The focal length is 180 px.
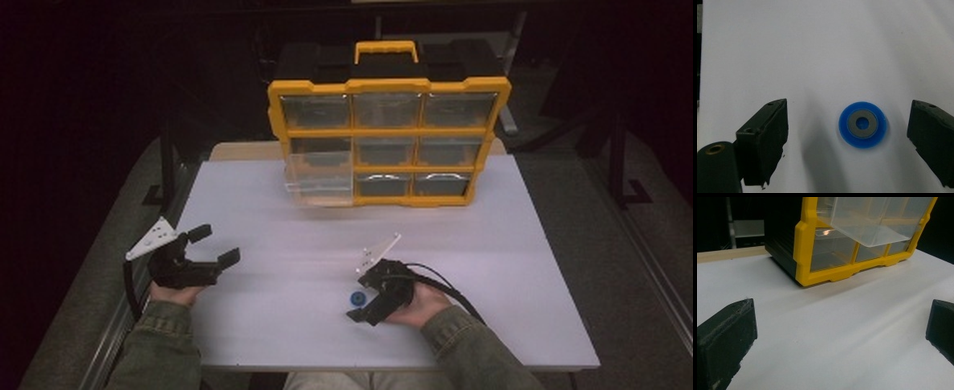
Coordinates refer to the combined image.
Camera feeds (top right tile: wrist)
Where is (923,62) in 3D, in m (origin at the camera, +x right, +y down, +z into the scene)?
(0.070, -0.025, 0.123)

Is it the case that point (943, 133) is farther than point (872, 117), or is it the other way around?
point (872, 117)

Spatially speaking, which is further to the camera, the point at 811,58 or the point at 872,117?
the point at 811,58

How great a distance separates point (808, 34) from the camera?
0.497 feet

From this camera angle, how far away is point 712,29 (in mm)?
176

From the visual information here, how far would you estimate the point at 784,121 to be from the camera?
0.287 feet

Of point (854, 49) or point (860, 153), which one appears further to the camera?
point (854, 49)

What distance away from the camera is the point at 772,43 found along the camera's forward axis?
0.155 meters

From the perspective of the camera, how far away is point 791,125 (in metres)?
0.123

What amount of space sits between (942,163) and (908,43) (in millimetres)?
94

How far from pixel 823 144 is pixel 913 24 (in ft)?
0.380

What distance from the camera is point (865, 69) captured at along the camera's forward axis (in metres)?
0.129

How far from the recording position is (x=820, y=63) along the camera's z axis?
5.45 inches

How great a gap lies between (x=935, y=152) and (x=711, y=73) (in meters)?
0.173

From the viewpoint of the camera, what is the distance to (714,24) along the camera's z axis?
17.8 cm

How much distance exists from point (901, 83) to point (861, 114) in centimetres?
3.8

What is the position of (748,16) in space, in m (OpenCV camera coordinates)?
(-0.077, -0.079, 0.174)
